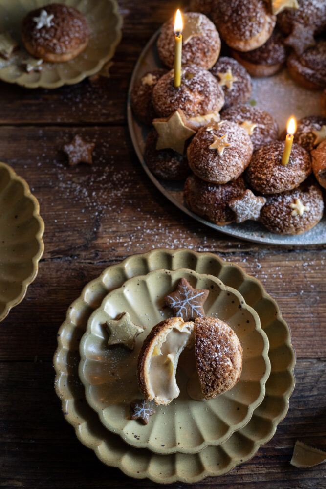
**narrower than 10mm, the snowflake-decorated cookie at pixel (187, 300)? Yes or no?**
no

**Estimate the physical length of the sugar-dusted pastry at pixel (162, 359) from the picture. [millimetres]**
71mm

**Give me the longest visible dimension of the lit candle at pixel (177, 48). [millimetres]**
72mm

